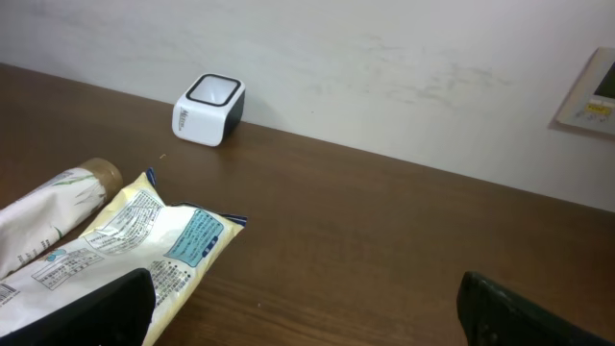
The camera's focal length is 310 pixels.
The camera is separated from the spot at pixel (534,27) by 49.4 cm.
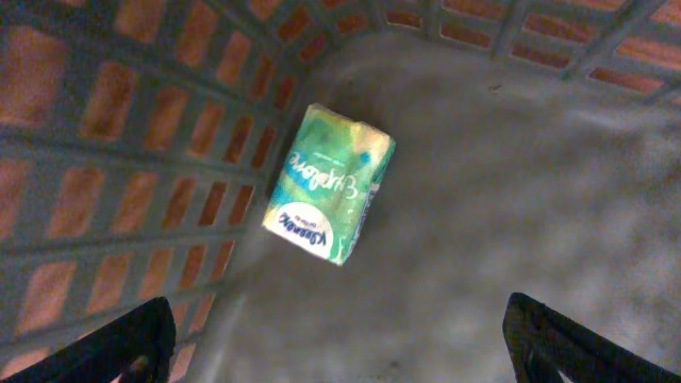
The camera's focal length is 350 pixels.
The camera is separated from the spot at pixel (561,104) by 17.3 cm.
